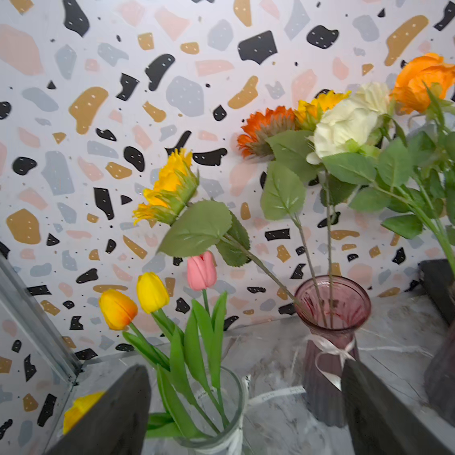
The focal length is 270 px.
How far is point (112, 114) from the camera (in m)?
0.404
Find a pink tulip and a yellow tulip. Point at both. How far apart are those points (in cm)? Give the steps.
Pink tulip: at (202, 269), depth ≈ 30.9 cm
Yellow tulip: at (153, 292), depth ≈ 30.5 cm
Difference in the image plane ≈ 6.0 cm
Depth difference = 30.9 - 30.5 = 0.4 cm
Distance = sqrt(difference in the image plane^2 + depth difference^2) = sqrt(6.0^2 + 0.4^2) = 6.0 cm
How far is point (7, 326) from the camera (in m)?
0.516
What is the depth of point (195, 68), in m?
0.398
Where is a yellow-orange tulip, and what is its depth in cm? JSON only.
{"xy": [118, 309], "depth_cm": 29.7}
